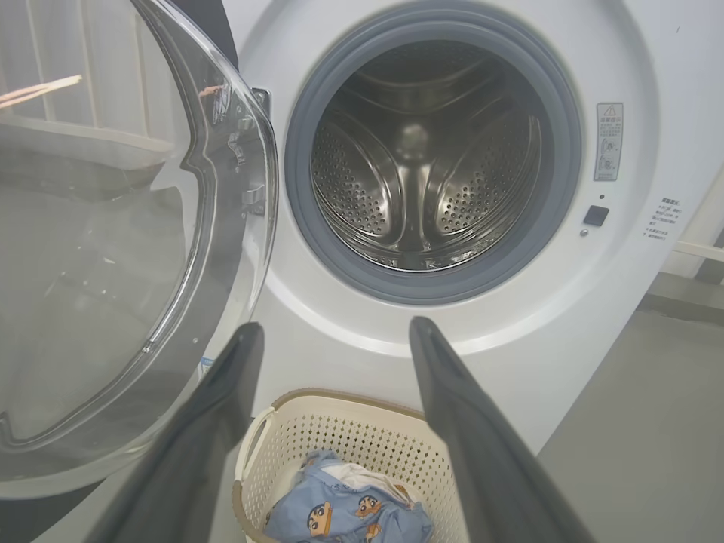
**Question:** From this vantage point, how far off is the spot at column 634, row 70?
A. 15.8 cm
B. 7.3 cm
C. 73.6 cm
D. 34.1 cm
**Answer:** D

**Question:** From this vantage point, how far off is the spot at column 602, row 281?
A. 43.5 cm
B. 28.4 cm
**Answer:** A

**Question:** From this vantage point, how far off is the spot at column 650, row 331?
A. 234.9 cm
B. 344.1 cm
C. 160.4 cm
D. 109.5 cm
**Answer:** D

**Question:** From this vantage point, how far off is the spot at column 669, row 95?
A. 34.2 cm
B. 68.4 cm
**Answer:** A

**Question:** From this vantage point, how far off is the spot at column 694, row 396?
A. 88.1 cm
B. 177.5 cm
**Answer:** A

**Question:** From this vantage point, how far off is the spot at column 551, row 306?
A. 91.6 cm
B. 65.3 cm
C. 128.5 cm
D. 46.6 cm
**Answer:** D

